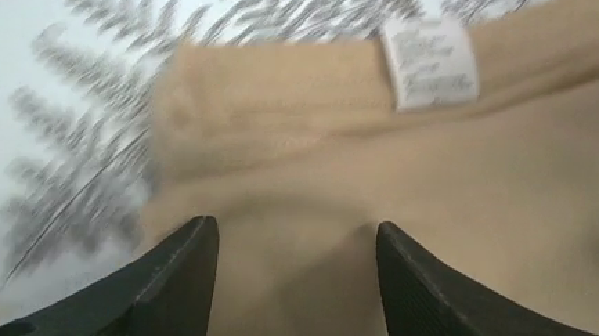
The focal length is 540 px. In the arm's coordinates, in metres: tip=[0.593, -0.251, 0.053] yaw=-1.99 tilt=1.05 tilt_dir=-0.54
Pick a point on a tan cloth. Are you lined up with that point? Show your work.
Tan cloth: pixel (587, 188)
Going straight down, the gripper lands at: (288, 233)
Error right in the image ≈ 0.097 m
Error up in the image ≈ 0.015 m
Image right, in the arm's axes = (cos(yaw), sin(yaw)) = (cos(-1.99), sin(-1.99)) = (-0.407, -0.913)
Image up, in the arm's axes = (-sin(yaw), cos(yaw)) = (0.913, -0.407)
Move = error right × image right + error up × image up = 0.097 × (-0.407, -0.913) + 0.015 × (0.913, -0.407) = (-0.026, -0.095) m
Target = tip + move = (0.593, -0.251) + (-0.026, -0.095) = (0.567, -0.346) m
Distance to move = √((-0.026)² + (-0.095)²) = 0.098 m
Lined up (within 0.02 m)? 0.098 ≥ 0.02, so no
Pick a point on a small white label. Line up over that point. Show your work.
Small white label: pixel (429, 54)
Going straight down, the gripper lands at: (288, 233)
Error right in the image ≈ 0.048 m
Error up in the image ≈ 0.059 m
Image right, in the arm's axes = (cos(yaw), sin(yaw)) = (cos(-1.99), sin(-1.99)) = (-0.407, -0.913)
Image up, in the arm's axes = (-sin(yaw), cos(yaw)) = (0.913, -0.407)
Move = error right × image right + error up × image up = 0.048 × (-0.407, -0.913) + 0.059 × (0.913, -0.407) = (0.034, -0.068) m
Target = tip + move = (0.593, -0.251) + (0.034, -0.068) = (0.627, -0.319) m
Distance to move = √(0.034² + (-0.068)²) = 0.076 m
Lined up before the move (within 0.02 m)? 0.076 ≥ 0.02, so no
